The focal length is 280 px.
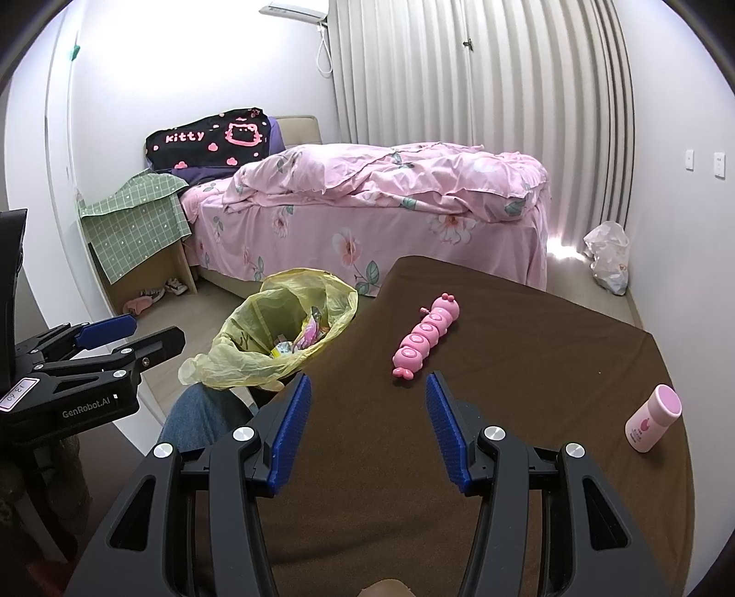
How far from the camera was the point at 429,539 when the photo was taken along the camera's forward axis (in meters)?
0.158

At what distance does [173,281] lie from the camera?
5.386 ft

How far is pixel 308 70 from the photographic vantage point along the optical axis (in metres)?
2.028

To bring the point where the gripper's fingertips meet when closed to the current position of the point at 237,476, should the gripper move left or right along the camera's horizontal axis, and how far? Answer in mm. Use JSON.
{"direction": "left", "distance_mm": 34}

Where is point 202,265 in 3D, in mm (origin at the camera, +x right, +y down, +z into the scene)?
(-1033, -266, 1543)

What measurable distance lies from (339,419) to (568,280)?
1.817 metres

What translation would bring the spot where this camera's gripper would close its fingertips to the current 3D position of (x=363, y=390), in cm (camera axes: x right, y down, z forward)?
(-0.7, 4.7, 15.4)

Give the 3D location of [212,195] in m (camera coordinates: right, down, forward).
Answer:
(-0.857, -0.616, 1.302)

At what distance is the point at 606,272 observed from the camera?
1.310 metres

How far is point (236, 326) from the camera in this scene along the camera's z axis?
0.438m

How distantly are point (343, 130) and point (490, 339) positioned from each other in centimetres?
292.4

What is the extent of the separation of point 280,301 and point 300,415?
1.376 ft

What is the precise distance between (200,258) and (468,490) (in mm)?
1832

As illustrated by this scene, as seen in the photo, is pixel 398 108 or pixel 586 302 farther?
pixel 398 108

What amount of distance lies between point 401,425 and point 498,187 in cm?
46.9

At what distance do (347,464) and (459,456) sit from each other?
174mm

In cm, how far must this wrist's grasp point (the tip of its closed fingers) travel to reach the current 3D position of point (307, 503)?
13.9

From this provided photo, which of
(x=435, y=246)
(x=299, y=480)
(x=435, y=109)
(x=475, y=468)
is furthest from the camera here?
(x=435, y=109)

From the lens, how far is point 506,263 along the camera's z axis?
21.87 inches

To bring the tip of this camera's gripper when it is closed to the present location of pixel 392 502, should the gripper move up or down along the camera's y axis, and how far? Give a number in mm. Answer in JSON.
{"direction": "down", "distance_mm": 117}

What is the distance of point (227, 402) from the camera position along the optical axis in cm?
36.2

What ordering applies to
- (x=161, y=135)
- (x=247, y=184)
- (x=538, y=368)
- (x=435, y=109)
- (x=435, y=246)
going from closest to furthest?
(x=538, y=368)
(x=435, y=246)
(x=247, y=184)
(x=161, y=135)
(x=435, y=109)

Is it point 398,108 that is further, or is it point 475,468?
point 398,108

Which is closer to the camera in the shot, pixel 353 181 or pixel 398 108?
pixel 353 181

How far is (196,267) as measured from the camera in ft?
5.422

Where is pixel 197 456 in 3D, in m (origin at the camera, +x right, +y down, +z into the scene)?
(-0.052, 0.046, 0.067)

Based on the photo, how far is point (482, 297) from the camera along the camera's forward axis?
435 millimetres
